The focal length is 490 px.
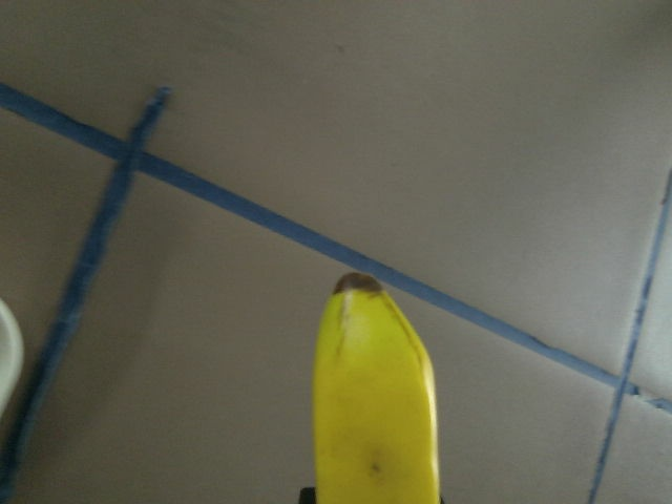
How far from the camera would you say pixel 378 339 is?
6.12 inches

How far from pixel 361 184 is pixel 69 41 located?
157 mm

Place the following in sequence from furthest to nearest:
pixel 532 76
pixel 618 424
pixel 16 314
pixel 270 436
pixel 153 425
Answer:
1. pixel 618 424
2. pixel 532 76
3. pixel 270 436
4. pixel 153 425
5. pixel 16 314

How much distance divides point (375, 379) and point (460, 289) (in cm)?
17.0

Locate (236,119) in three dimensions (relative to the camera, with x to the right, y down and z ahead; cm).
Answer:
(-5.1, -6.9, 24.9)

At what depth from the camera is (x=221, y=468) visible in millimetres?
246

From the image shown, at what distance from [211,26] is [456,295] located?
204mm

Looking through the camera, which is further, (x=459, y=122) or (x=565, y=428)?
(x=565, y=428)

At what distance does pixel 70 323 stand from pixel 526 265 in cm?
26.8

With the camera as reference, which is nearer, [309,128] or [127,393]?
[127,393]

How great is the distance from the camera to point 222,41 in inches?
9.67

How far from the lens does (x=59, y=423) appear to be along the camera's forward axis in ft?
0.708

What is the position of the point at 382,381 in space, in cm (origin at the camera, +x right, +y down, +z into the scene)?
(1.4, 3.8, 14.7)

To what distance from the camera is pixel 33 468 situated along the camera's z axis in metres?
0.211

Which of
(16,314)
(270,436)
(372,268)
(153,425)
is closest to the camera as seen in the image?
(16,314)

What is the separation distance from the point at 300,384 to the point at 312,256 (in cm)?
6.9

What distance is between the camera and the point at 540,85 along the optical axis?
12.92 inches

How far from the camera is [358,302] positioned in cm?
16.5

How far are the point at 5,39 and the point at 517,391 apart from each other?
33.8 cm

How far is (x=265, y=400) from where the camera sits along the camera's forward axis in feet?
0.836

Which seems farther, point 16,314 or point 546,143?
point 546,143

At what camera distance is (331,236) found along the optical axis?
26.9 centimetres

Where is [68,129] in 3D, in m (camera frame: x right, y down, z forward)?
(-0.121, -0.056, 0.220)
